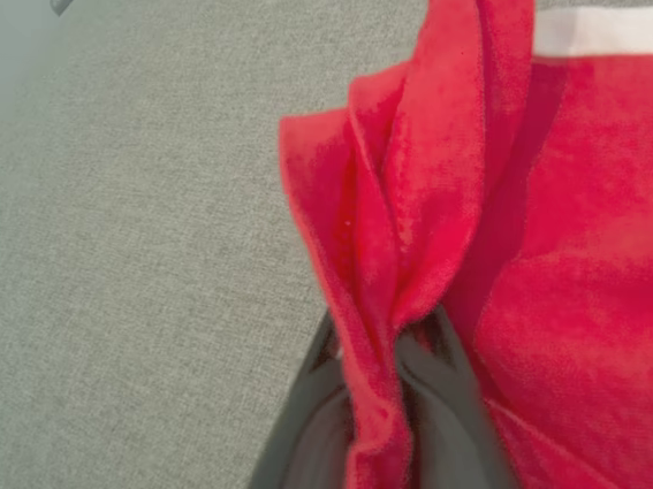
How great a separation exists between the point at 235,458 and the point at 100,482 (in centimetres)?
6.5

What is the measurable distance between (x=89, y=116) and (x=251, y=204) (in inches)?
7.21

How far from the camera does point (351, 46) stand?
0.246 metres

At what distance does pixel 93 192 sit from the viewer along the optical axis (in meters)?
0.309

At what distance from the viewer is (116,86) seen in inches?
14.14

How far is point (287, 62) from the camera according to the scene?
0.268m

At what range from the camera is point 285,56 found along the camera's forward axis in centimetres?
27.1

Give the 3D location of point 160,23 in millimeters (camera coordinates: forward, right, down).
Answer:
(370, -107, -143)

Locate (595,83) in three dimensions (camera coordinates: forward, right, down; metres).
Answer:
(0.142, 0.070, -0.042)

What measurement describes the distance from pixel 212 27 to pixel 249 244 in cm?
16.7

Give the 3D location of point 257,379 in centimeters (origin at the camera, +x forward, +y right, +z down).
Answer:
(19.2, -2.3, 4.5)

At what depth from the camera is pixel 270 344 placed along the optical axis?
19.5cm

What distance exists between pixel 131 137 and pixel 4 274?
108 mm

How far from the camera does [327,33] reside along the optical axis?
261mm

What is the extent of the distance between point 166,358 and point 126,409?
0.025m

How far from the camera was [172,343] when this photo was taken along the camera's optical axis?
0.223 meters

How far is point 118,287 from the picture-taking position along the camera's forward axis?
25.9 cm

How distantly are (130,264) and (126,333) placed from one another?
0.115 feet
